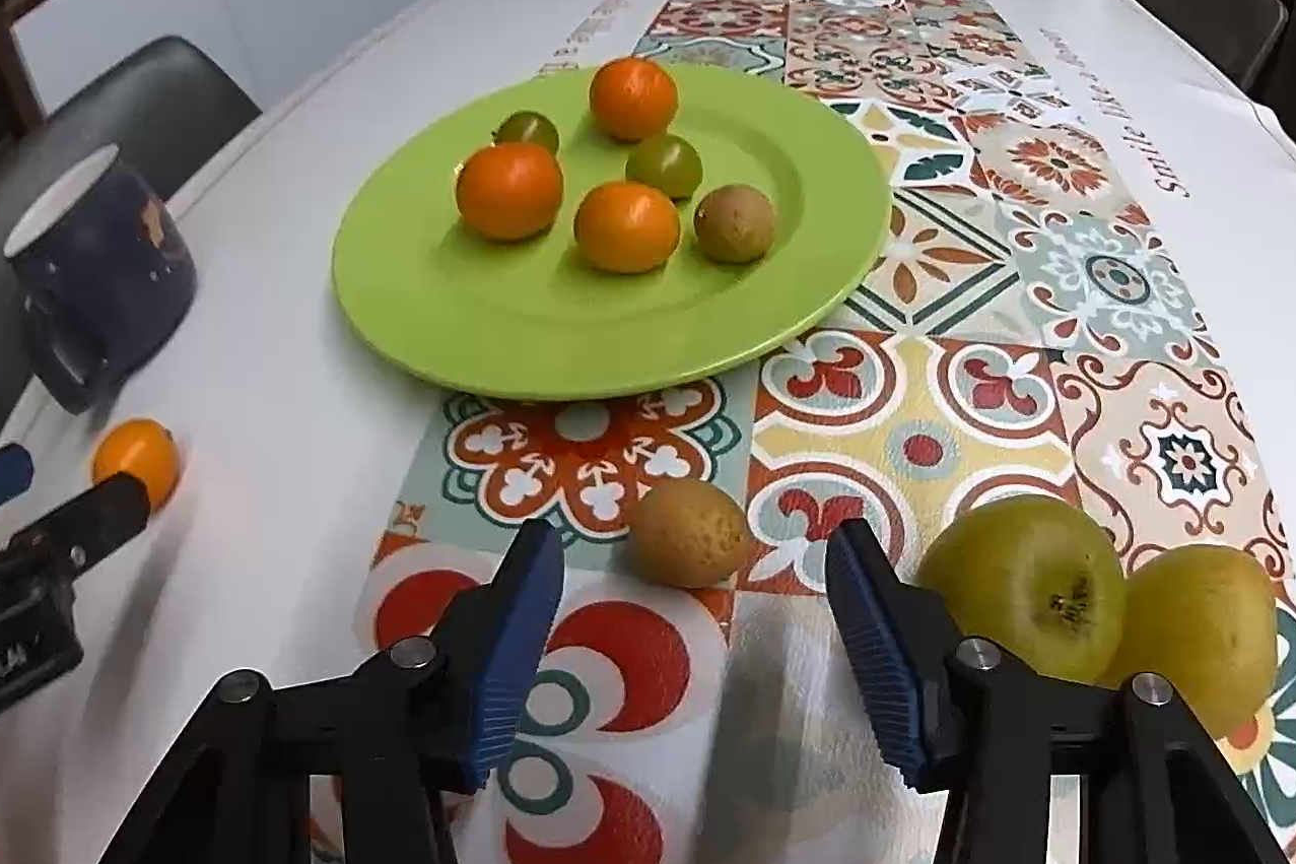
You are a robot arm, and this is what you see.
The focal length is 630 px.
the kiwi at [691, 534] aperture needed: 2.9 centimeters
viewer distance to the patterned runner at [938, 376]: 18.8 centimeters
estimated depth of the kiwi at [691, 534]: 13.5 centimeters
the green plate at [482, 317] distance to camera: 19.6 centimeters
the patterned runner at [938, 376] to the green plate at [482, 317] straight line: 14.8 centimeters
